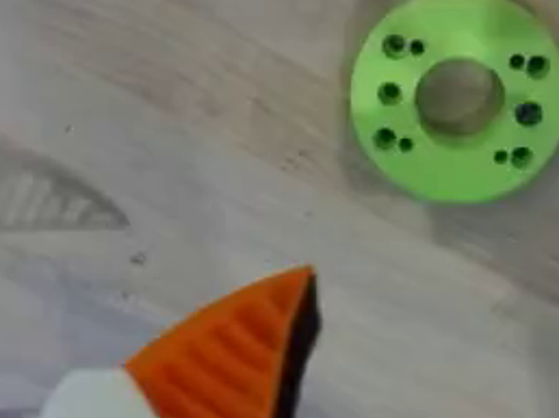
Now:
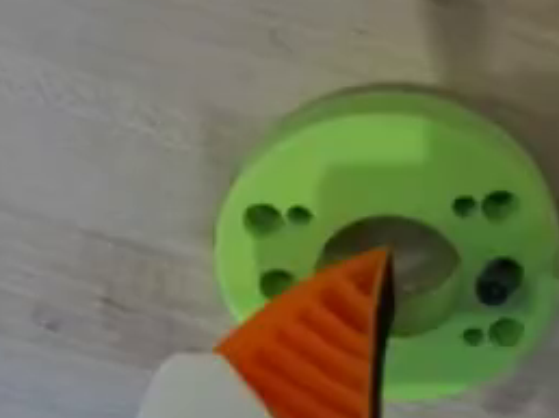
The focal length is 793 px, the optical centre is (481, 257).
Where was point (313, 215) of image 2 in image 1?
[424, 49]
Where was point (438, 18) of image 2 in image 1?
out of view
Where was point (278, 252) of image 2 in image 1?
[395, 71]
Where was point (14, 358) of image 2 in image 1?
[174, 134]
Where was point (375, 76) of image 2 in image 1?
out of view
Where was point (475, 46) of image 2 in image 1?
out of view
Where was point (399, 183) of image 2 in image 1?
[483, 38]
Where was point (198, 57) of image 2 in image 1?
out of view
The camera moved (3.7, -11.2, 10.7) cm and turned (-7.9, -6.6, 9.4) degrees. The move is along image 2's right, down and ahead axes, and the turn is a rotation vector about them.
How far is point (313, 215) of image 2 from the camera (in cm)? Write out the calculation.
Match in image 1: (424, 49)
Lens distortion: small
Without the rotation = (424, 49) rotated by (7.9, 6.6, -9.4) degrees = (471, -66)
Shift in y = -66 - 215 = -281 px
Pixels from centre = -66 - 257 = -323 px
Depth = (focal length * move down - pixels from centre * move ahead) / shift = (793 * (-11.2) - (-323) * 10.7) / (-281) = (-8881.6 - (-3456.1)) / (-281) = -5425.5 / (-281) = 19.3 cm
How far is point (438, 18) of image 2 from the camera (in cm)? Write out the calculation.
Match in image 1: out of view, so can't triangulate
Estimated depth: about 18.7 cm
